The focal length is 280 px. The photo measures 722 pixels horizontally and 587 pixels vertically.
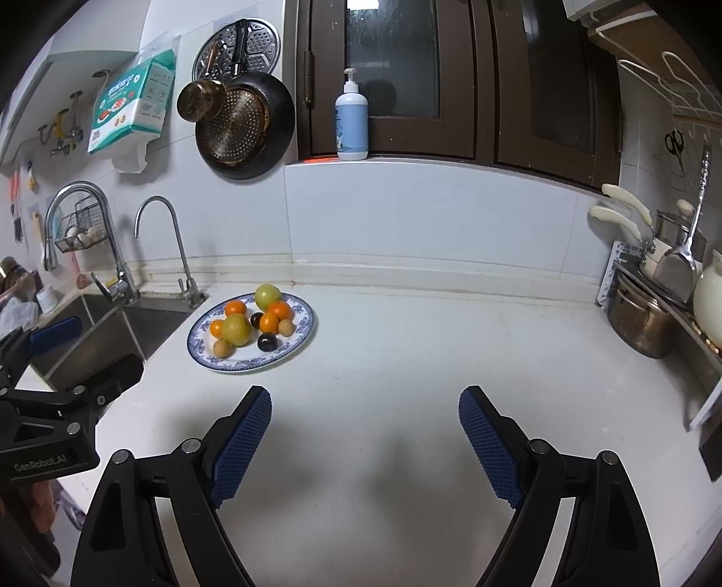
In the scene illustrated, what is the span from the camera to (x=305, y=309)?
0.469 metres

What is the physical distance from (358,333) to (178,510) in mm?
390

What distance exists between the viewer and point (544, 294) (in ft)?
1.680

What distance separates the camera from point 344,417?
0.297 metres

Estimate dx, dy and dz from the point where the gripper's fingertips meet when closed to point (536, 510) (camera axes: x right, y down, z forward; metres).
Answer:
(0.042, 0.014, -0.083)

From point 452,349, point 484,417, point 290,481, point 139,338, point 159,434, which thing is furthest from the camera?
point 139,338

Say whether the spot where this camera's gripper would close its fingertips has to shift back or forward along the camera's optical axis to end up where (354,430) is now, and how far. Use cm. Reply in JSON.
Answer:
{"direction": "forward", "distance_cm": 15.2}

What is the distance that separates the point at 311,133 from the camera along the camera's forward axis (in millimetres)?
487

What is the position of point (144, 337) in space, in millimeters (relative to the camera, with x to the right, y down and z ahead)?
(-452, 53, 439)

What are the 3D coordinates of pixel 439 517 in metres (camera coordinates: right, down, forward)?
(0.067, 0.184, 0.193)

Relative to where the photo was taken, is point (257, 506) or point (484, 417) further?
point (257, 506)

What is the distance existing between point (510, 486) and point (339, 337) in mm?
369

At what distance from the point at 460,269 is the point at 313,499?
18.43 inches

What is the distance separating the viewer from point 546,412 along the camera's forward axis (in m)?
0.281

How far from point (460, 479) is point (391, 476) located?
2.71 inches

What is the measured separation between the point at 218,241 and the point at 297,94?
370mm

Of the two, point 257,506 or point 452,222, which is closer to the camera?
point 257,506

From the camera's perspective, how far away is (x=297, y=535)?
0.179 metres

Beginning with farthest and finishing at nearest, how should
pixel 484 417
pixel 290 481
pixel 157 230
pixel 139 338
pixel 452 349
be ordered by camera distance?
pixel 157 230
pixel 139 338
pixel 452 349
pixel 290 481
pixel 484 417

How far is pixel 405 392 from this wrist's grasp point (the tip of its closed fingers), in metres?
0.215

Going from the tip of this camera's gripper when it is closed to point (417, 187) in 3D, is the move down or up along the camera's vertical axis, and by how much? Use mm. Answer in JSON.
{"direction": "up", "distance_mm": 259}

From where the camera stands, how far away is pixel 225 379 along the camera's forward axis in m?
0.340

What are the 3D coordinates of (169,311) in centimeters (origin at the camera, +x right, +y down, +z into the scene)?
(-44.5, 0.1, 52.6)

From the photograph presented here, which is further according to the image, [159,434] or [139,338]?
[139,338]

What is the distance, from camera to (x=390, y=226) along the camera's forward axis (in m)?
0.508

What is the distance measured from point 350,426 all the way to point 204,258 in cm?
54.5

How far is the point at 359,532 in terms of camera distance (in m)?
0.184
